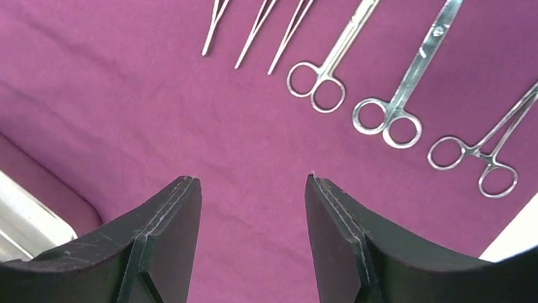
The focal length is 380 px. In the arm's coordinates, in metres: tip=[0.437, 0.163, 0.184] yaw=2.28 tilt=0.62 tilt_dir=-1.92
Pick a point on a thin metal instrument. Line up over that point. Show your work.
Thin metal instrument: at (527, 101)
Going straight down, the gripper lands at: (320, 87)
Error right in the image ~ 0.145 m
Error up in the image ~ 0.001 m
Image right, in the arm's axes = (cos(yaw), sin(yaw)) = (cos(2.28), sin(2.28)) = (-0.651, 0.759)
Image up, in the arm's axes = (-sin(yaw), cos(yaw)) = (-0.759, -0.651)
Move = error right * image right + error up * image up = 0.145 * (-0.651, 0.759) + 0.001 * (-0.759, -0.651) = (-0.095, 0.109) m
New position = tip + move = (0.437, 0.163) + (-0.095, 0.109) = (0.342, 0.272) m
Length of the move = sqrt((-0.095)**2 + 0.109**2) = 0.145 m
Lined up before the move (within 0.02 m)? 0.145 >= 0.02, so no
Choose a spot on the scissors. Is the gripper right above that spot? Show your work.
Scissors: at (394, 111)
Going straight down, the gripper lands at: (320, 87)
Error right in the image ~ 0.058 m
Error up in the image ~ -0.014 m
Image right, in the arm's axes = (cos(yaw), sin(yaw)) = (cos(2.28), sin(2.28)) = (-0.651, 0.759)
Image up, in the arm's axes = (-sin(yaw), cos(yaw)) = (-0.759, -0.651)
Move = error right * image right + error up * image up = 0.058 * (-0.651, 0.759) + (-0.014) * (-0.759, -0.651) = (-0.027, 0.053) m
New position = tip + move = (0.437, 0.163) + (-0.027, 0.053) = (0.410, 0.216) m
Length of the move = sqrt((-0.027)**2 + 0.053**2) = 0.059 m
Lined up (within 0.02 m)? 0.059 >= 0.02, so no
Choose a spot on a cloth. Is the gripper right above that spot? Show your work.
Cloth: at (79, 1)
Going straight down, the gripper lands at: (320, 87)
Error right in the image ~ -0.225 m
Error up in the image ~ 0.064 m
Image right, in the arm's axes = (cos(yaw), sin(yaw)) = (cos(2.28), sin(2.28)) = (-0.651, 0.759)
Image up, in the arm's axes = (-sin(yaw), cos(yaw)) = (-0.759, -0.651)
Move = error right * image right + error up * image up = -0.225 * (-0.651, 0.759) + 0.064 * (-0.759, -0.651) = (0.098, -0.212) m
New position = tip + move = (0.437, 0.163) + (0.098, -0.212) = (0.535, -0.049) m
Length of the move = sqrt(0.098**2 + (-0.212)**2) = 0.234 m
Lined up (within 0.02 m)? 0.234 >= 0.02, so no
